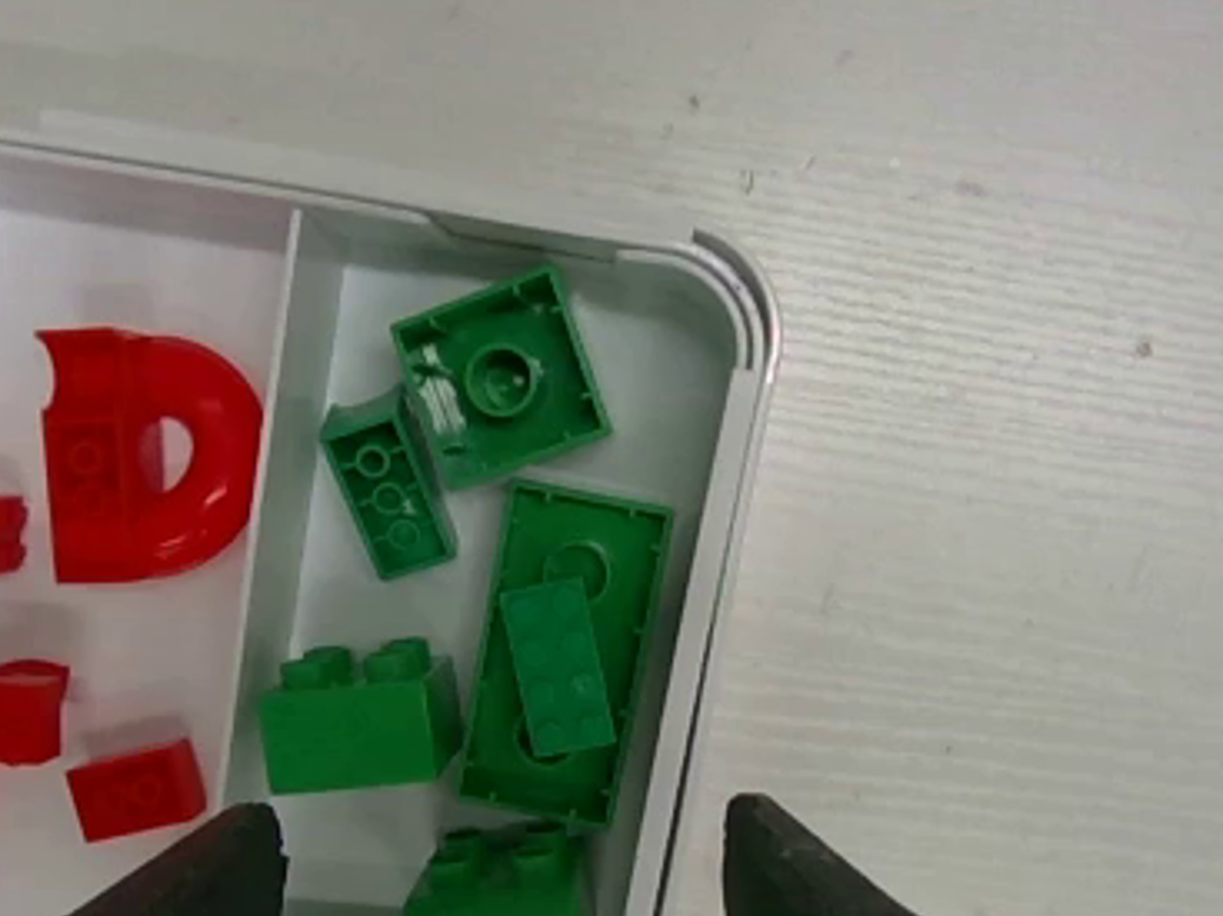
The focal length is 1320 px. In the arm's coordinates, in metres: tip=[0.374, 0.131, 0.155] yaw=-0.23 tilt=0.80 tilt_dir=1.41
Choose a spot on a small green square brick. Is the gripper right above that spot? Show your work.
Small green square brick: at (558, 667)
Where the gripper would land: (553, 725)
Offset right in the image ≈ 0.000 m
Offset up in the image ≈ 0.011 m
Image right, in the arm's axes = (cos(yaw), sin(yaw)) = (cos(-0.23), sin(-0.23)) = (0.974, -0.228)
Image up, in the arm's axes = (-sin(yaw), cos(yaw)) = (0.228, 0.974)
Move = offset right × image right + offset up × image up = 0.000 × (0.974, -0.228) + 0.011 × (0.228, 0.974) = (0.003, 0.011) m
Goal = tip + move = (0.374, 0.131) + (0.003, 0.011) = (0.377, 0.142) m
Length of the move = √(0.003² + 0.011²) = 0.011 m
Lined up (within 0.02 m)? 0.011 < 0.02, so yes
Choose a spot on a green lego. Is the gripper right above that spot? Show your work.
Green lego: at (498, 368)
Where the gripper would land: (553, 725)
Offset right in the image ≈ -0.010 m
Offset up in the image ≈ 0.066 m
Image right, in the arm's axes = (cos(yaw), sin(yaw)) = (cos(-0.23), sin(-0.23)) = (0.974, -0.228)
Image up, in the arm's axes = (-sin(yaw), cos(yaw)) = (0.228, 0.974)
Move = offset right × image right + offset up × image up = -0.010 × (0.974, -0.228) + 0.066 × (0.228, 0.974) = (0.005, 0.067) m
Goal = tip + move = (0.374, 0.131) + (0.005, 0.067) = (0.379, 0.198) m
Length of the move = √(0.005² + 0.067²) = 0.067 m
Lined up (within 0.02 m)? 0.067 ≥ 0.02, so no
